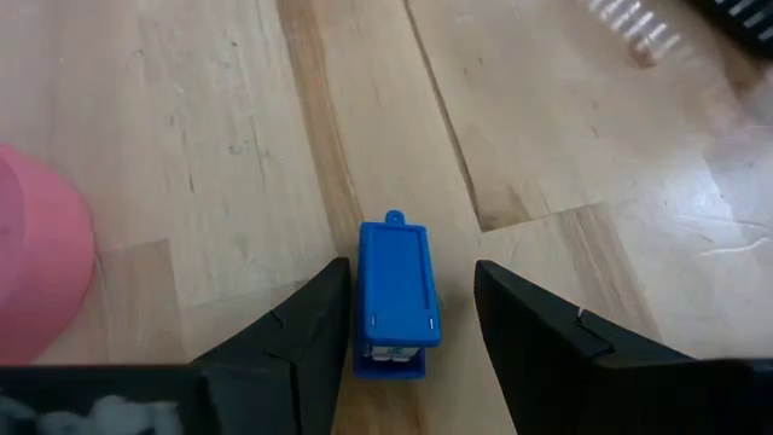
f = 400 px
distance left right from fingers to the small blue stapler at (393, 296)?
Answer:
My estimate is 9 millimeters left.
